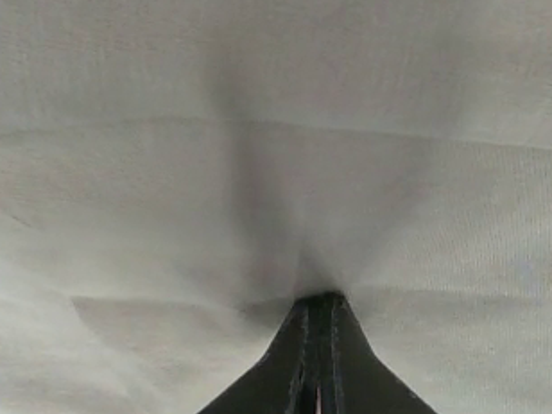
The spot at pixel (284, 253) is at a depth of 0.144 metres.
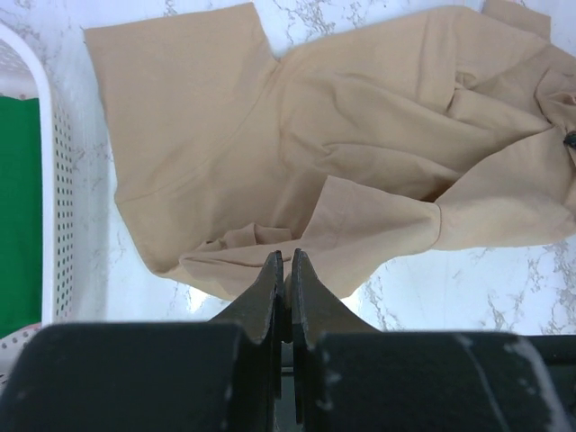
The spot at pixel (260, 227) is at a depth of 0.398 metres.
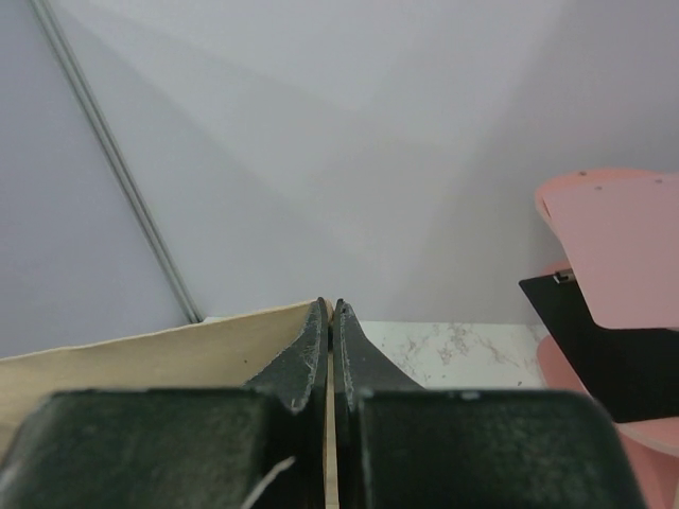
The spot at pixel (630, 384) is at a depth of 0.501 metres.
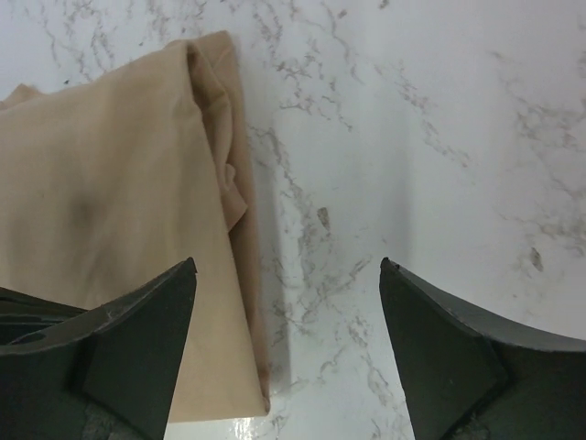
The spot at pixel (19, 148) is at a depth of 0.233 metres.
